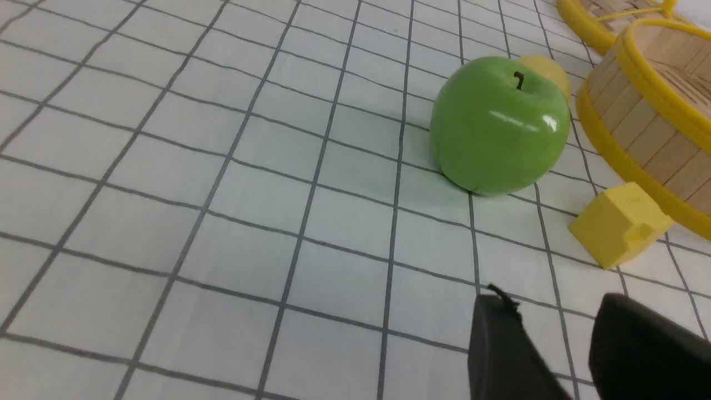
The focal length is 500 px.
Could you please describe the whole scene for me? A pale surface marked with a grid of dark lines fills most of the view, with a green apple-like object and a small yellow block resting on it. A wooden-looking container with yellow rims is partly visible at the upper right. Dark gripper fingers show at the bottom edge.
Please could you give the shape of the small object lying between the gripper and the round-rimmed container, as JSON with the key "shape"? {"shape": "cube"}
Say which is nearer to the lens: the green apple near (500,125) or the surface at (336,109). The green apple near (500,125)
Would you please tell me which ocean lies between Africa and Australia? The Indian Ocean
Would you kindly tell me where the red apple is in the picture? The apple-like object is actually green, and it is towards the upper right of the picture.
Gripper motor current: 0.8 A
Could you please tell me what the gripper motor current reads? 0.8 A
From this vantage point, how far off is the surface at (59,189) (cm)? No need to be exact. Roughly 23 centimetres
